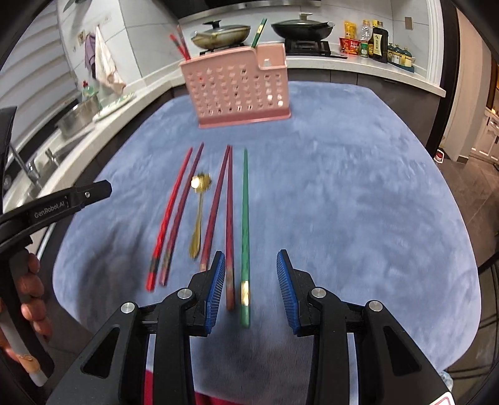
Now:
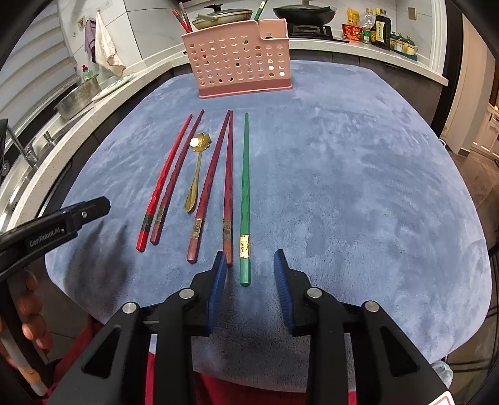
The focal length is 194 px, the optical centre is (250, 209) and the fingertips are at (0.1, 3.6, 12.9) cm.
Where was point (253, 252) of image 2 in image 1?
[252, 299]
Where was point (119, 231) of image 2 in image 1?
[128, 271]
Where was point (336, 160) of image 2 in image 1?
[331, 204]
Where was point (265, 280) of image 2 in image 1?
[263, 322]
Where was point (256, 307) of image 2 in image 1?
[255, 346]
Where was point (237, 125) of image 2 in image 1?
[236, 163]
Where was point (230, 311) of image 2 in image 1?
[233, 347]
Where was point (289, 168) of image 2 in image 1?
[286, 213]
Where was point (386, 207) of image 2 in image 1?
[377, 251]
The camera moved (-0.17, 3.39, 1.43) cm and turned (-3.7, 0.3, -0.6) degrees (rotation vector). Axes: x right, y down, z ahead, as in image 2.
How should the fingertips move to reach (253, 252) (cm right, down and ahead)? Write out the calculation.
In image 1: (252, 299)
Lens distortion: too large to triangulate
Depth ~ 14.8 cm
Right of the camera = (x - centre x) * depth / focal length = (253 - 250) * 14.8 / 194 = 0.2 cm
Down from the camera = (y - centre y) * depth / focal length = (252 - 209) * 14.8 / 194 = 3.3 cm
Offset = (right, down, depth) - fingertips = (0.2, 3.3, 14.8) - (0.1, 3.6, 12.9) = (0.1, -0.3, 1.9) cm
If I closed now, would that point be between the fingertips? no
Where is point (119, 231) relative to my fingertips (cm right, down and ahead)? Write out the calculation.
In image 1: (128, 271)
Lens distortion: too large to triangulate
Depth ~ 18.1 cm
Right of the camera ~ -14.8 cm
Down from the camera ~ 2.5 cm
Offset = (right, down, depth) - fingertips = (-14.8, 2.5, 18.1) - (0.1, 3.6, 12.9) = (-14.9, -1.1, 5.2) cm
If I closed now, would that point be between the fingertips? no
